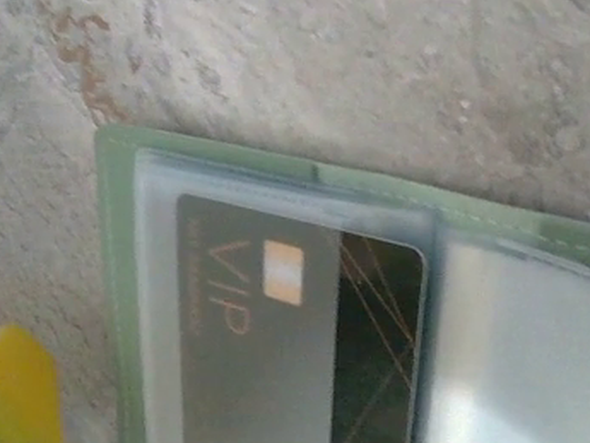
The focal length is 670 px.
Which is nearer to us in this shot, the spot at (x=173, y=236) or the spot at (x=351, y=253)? spot at (x=351, y=253)
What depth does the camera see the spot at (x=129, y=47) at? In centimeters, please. 15.8
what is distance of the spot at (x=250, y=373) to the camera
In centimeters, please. 14.2
